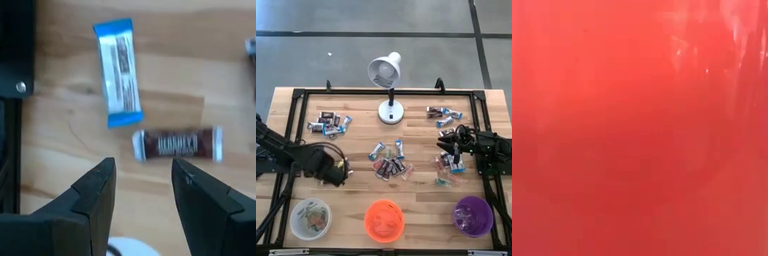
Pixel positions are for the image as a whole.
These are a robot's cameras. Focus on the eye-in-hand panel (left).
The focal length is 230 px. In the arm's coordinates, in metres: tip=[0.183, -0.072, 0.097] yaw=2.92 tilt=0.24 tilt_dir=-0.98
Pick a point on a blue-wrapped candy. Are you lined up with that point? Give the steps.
Blue-wrapped candy: pixel (118, 73)
Going straight down, the gripper lands at: (157, 129)
Error right in the image ≈ -0.034 m
Error up in the image ≈ 0.051 m
Image right, in the arm's axes = (cos(yaw), sin(yaw)) = (cos(2.92), sin(2.92)) = (-0.976, 0.220)
Image up, in the arm's axes = (-sin(yaw), cos(yaw)) = (-0.220, -0.976)
Move = error right × image right + error up × image up = -0.034 × (-0.976, 0.220) + 0.051 × (-0.220, -0.976) = (0.022, -0.057) m
Goal = tip + move = (0.183, -0.072) + (0.022, -0.057) = (0.205, -0.129) m
Length of the move = √(0.022² + (-0.057)²) = 0.061 m
Lined up (within 0.02 m)? 0.061 ≥ 0.02, so no
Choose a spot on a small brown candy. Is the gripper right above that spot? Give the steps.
Small brown candy: pixel (177, 144)
Going straight down, the gripper lands at: (157, 129)
Error right in the image ≈ 0.019 m
Error up in the image ≈ -0.013 m
Image right, in the arm's axes = (cos(yaw), sin(yaw)) = (cos(2.92), sin(2.92)) = (-0.976, 0.220)
Image up, in the arm's axes = (-sin(yaw), cos(yaw)) = (-0.220, -0.976)
Move = error right × image right + error up × image up = 0.019 × (-0.976, 0.220) + (-0.013) × (-0.220, -0.976) = (-0.016, 0.017) m
Goal = tip + move = (0.183, -0.072) + (-0.016, 0.017) = (0.167, -0.055) m
Length of the move = √((-0.016)² + 0.017²) = 0.023 m
Lined up (within 0.02 m)? 0.023 ≥ 0.02, so no
